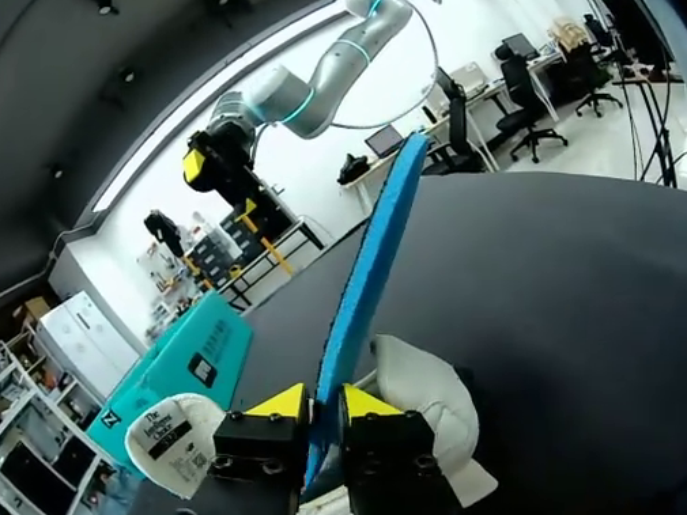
please estimate depth for the blue insole at (366, 283) -> Measured from the camera, the blue insole at (366, 283) is 10 centimetres away.
how far the blue insole at (366, 283) from point (285, 381) -> Measured in 3D, the distance from the blue insole at (366, 283) to point (285, 381) is 37 centimetres.
Compare point (498, 90) with point (244, 101): which one is closer to the camera? -> Of point (498, 90) and point (244, 101), nearest the camera position is point (244, 101).
Which is the far one, point (324, 413) or point (363, 94)? -> Of point (324, 413) and point (363, 94), the one sitting further away is point (363, 94).
